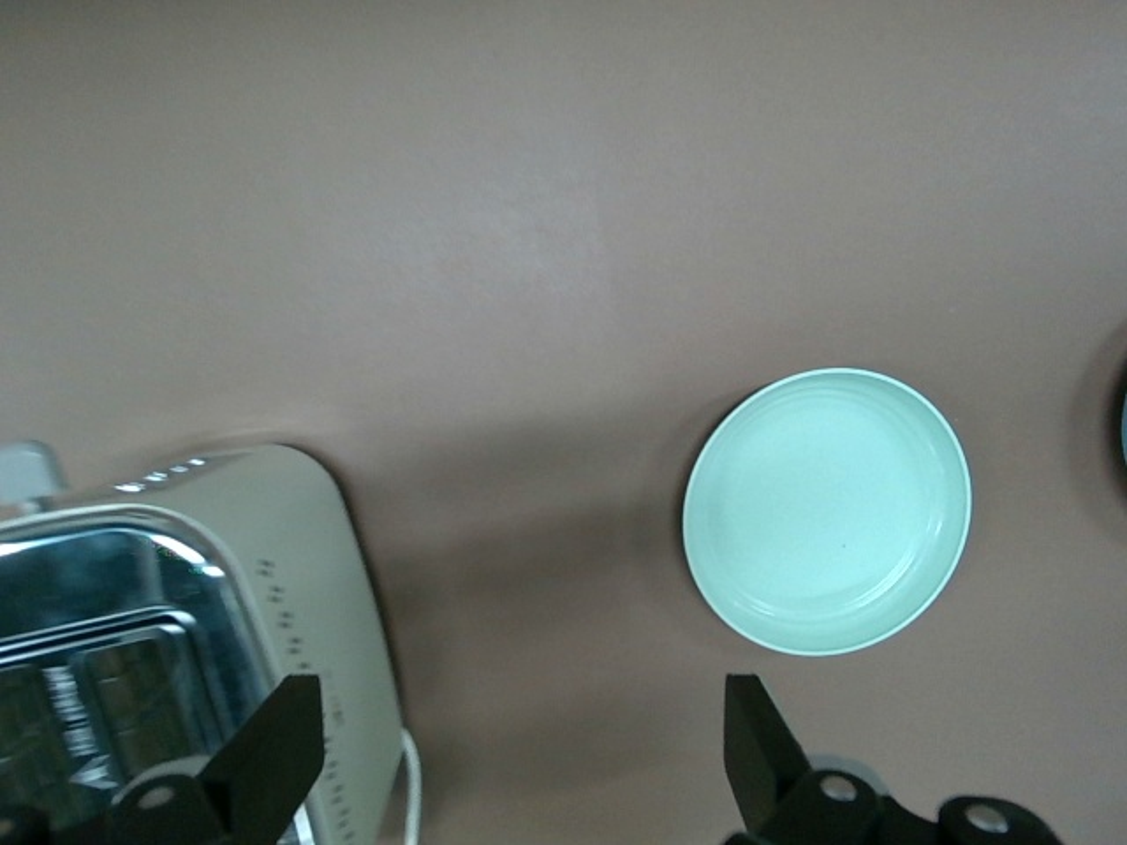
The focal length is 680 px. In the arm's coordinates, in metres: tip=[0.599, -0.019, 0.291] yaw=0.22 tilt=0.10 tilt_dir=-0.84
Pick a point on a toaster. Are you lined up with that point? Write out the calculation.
Toaster: at (166, 594)
Going straight down, the gripper lands at: (531, 445)
Offset right in the image ~ -0.147 m
Offset up in the image ~ -0.020 m
Image right, in the arm's axes = (cos(yaw), sin(yaw)) = (cos(0.22), sin(0.22)) = (0.976, 0.218)
Image up, in the arm's axes = (-sin(yaw), cos(yaw)) = (-0.218, 0.976)
Move = offset right * image right + offset up * image up = -0.147 * (0.976, 0.218) + (-0.020) * (-0.218, 0.976) = (-0.139, -0.052) m
New position = tip + move = (0.599, -0.019) + (-0.139, -0.052) = (0.460, -0.071) m
Length of the move = sqrt((-0.139)**2 + (-0.052)**2) = 0.148 m
Lined up (within 0.02 m)? 0.148 >= 0.02, so no
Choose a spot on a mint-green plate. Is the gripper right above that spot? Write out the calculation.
Mint-green plate: at (828, 523)
Going straight down, the gripper lands at: (531, 445)
Offset right in the image ~ 0.204 m
Offset up in the image ~ -0.061 m
Image right, in the arm's axes = (cos(yaw), sin(yaw)) = (cos(0.22), sin(0.22)) = (0.976, 0.218)
Image up, in the arm's axes = (-sin(yaw), cos(yaw)) = (-0.218, 0.976)
Move = offset right * image right + offset up * image up = 0.204 * (0.976, 0.218) + (-0.061) * (-0.218, 0.976) = (0.212, -0.015) m
New position = tip + move = (0.599, -0.019) + (0.212, -0.015) = (0.811, -0.034) m
Length of the move = sqrt(0.212**2 + (-0.015)**2) = 0.213 m
Lined up (within 0.02 m)? 0.213 >= 0.02, so no
